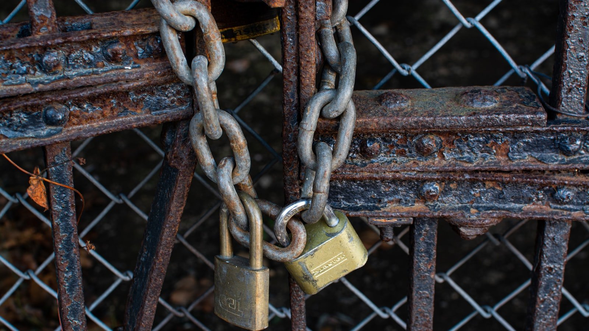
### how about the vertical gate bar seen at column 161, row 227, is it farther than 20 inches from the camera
Yep.

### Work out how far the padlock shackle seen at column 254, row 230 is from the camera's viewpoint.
21.4 inches.

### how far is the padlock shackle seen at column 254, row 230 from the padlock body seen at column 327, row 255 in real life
2.2 inches.

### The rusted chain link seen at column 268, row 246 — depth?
21.9 inches.

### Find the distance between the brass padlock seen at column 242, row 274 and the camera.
22.1 inches.

